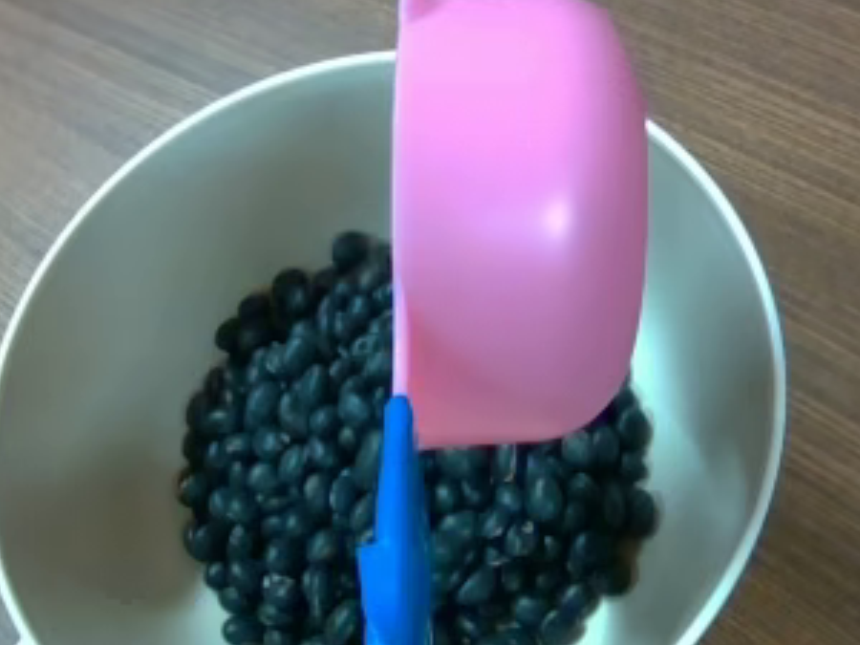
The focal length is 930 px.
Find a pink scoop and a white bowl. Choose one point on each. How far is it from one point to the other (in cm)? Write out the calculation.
Pink scoop: pixel (517, 107), depth: about 12.4 cm
White bowl: pixel (225, 207), depth: about 24.1 cm
Gap in the image plane: about 6.5 cm
Depth gap = 24.1 - 12.4 = 11.7 cm
Total distance = sqrt(gap in the image plane^2 + depth gap^2) = sqrt(6.5^2 + 11.7^2) = 13.4 cm
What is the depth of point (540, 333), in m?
0.13
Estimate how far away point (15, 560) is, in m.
0.19
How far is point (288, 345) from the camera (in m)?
0.24
